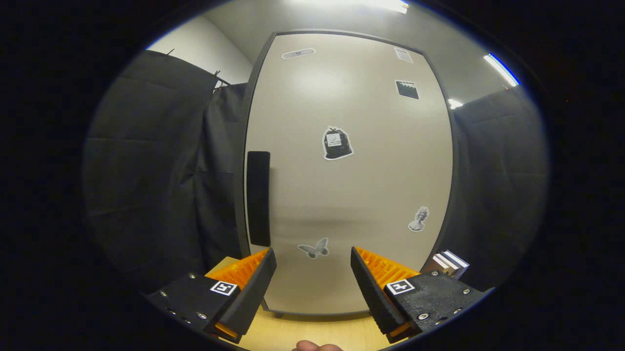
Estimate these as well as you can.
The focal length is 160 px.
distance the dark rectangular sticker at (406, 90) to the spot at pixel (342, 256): 335 mm
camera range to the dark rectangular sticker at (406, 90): 193 mm
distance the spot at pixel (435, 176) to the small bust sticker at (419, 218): 85 mm
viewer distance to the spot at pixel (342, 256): 233 mm
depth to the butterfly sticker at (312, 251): 230 mm
